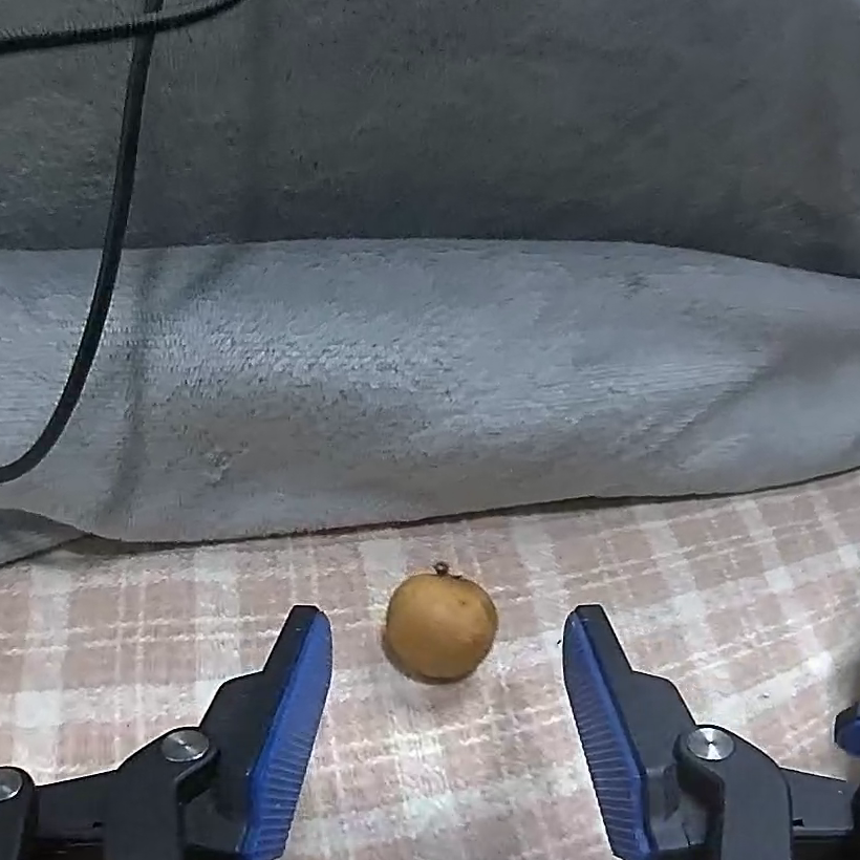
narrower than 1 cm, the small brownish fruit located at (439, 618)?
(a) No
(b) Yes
a
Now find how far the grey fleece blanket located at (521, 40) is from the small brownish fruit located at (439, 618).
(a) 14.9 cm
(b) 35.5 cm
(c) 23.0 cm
a
